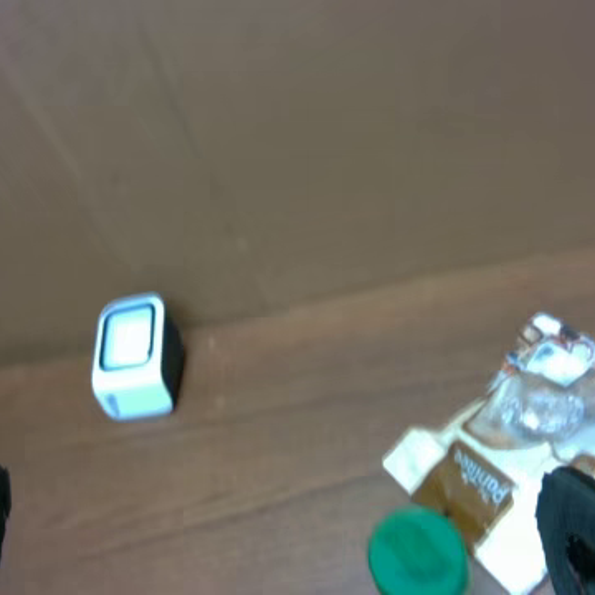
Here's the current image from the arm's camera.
the label seen at x=466, y=490 range from camera ... 43.9 cm.
range to the green-lidded jar from gripper tips ... 30.6 cm.
the label seen at x=466, y=490 lateral displacement ... Right by 14.8 cm.
